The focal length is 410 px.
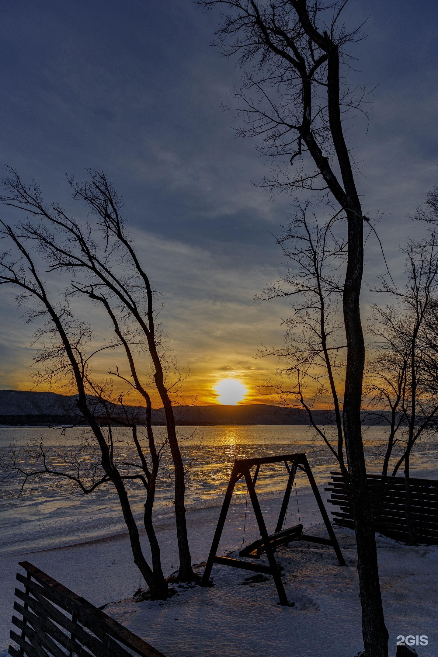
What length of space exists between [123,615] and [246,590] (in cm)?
197

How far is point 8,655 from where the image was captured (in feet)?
19.3

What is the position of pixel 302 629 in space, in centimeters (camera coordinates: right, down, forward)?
(108, 389, 532)

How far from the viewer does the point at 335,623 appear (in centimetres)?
538

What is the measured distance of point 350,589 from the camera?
6.48 meters

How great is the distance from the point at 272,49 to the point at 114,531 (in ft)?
55.3

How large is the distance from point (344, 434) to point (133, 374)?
458cm

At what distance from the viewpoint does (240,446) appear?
78.4 metres

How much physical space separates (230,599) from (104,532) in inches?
456

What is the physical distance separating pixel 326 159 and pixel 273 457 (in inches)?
191

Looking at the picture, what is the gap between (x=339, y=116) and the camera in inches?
193

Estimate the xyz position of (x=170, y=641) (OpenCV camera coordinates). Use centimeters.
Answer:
(-60, 391, 514)

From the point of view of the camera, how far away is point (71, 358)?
24.2ft

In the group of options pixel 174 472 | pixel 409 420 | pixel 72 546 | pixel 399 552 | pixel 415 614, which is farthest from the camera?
pixel 174 472

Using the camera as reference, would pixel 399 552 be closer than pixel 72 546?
Yes

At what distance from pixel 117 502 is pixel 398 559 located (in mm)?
17861

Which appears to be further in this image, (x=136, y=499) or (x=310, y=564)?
(x=136, y=499)

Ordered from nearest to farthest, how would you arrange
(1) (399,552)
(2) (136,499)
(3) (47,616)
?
(3) (47,616) < (1) (399,552) < (2) (136,499)

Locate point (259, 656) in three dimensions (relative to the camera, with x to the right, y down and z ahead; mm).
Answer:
(472, 3780, 4742)

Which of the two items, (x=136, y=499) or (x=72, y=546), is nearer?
(x=72, y=546)

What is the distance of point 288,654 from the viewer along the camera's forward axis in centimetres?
476

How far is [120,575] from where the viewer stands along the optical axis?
423 inches

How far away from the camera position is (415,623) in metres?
5.32
